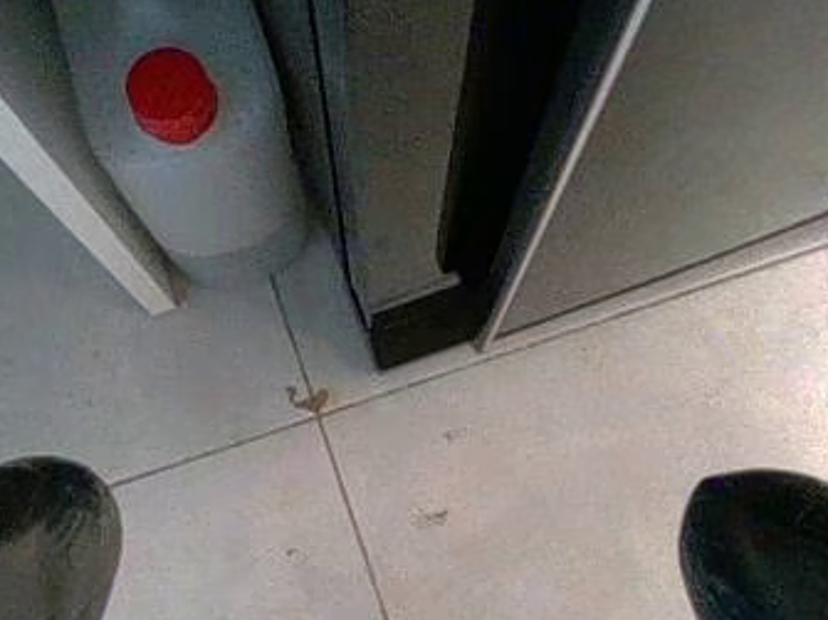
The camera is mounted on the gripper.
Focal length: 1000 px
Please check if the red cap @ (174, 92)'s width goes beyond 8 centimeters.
no

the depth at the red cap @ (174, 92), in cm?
roughly 49.2 centimeters

